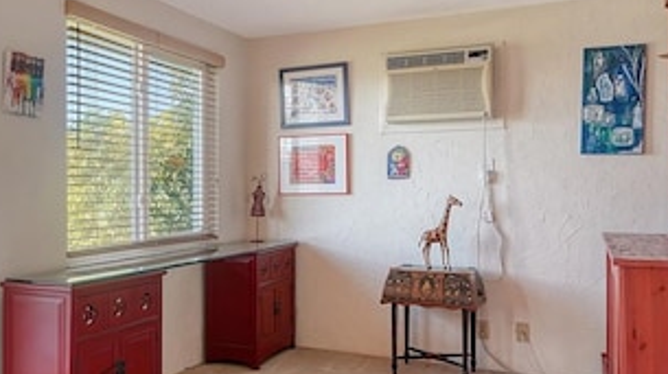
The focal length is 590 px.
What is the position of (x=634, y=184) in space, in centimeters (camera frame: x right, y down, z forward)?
(170, -1, 356)

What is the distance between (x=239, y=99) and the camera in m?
4.37

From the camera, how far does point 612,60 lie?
3576mm

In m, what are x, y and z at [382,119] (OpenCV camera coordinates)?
(0.31, -0.46, 4.07)

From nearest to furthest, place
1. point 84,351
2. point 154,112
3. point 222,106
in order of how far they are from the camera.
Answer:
point 84,351
point 154,112
point 222,106

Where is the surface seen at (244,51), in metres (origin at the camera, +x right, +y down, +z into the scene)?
(-0.70, -1.03, 4.43)

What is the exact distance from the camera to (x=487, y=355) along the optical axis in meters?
3.85

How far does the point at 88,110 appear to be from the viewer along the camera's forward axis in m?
3.00

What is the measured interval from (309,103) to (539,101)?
5.01ft

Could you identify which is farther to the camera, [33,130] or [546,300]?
[546,300]

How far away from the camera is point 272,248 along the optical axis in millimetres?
3996

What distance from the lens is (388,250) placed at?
13.5 feet

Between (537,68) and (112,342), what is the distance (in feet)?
9.46

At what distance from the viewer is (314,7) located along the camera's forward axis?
3695 mm

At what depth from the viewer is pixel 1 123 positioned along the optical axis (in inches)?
96.2

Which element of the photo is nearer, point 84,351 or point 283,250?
point 84,351

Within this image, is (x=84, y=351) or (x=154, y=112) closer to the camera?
(x=84, y=351)

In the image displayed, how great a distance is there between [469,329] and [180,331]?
5.98 feet

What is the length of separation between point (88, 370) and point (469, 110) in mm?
2668

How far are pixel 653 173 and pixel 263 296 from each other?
2.43m

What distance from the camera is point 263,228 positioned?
14.6 feet

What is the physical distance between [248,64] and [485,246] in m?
2.16

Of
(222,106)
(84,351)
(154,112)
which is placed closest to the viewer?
(84,351)
